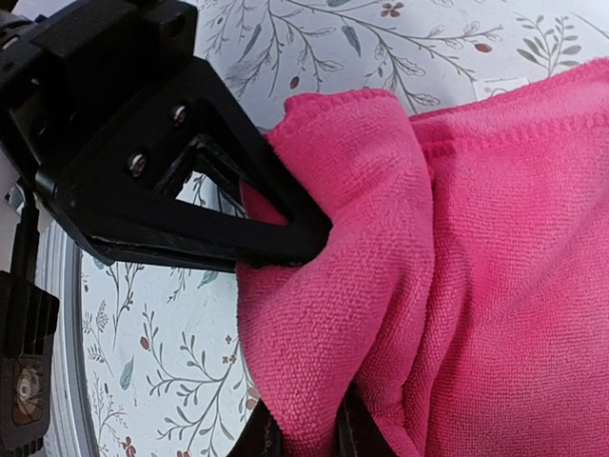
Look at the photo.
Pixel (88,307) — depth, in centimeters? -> 22.2 centimeters
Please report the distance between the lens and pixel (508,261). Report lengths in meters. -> 0.089 meters
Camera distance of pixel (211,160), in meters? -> 0.119 meters
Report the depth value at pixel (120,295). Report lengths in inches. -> 7.8 inches
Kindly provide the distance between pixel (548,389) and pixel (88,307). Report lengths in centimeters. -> 29.5 centimeters
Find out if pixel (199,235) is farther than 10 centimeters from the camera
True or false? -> false
